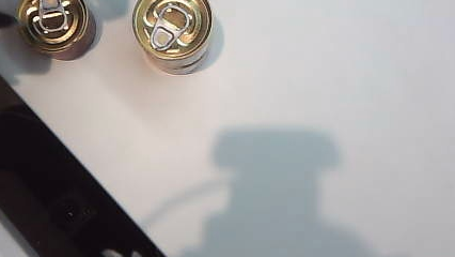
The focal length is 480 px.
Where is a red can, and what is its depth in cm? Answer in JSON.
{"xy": [55, 18], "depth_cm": 36.5}
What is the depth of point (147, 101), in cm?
39.1
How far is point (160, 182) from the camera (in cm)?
38.2
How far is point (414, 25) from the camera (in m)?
0.391
